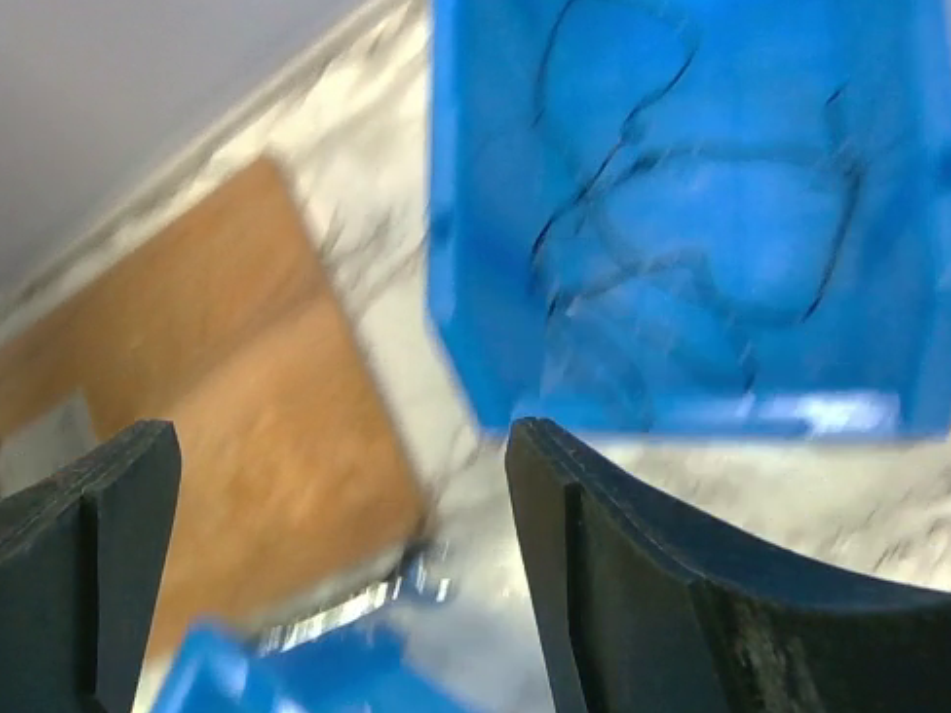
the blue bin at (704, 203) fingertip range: 242mm.
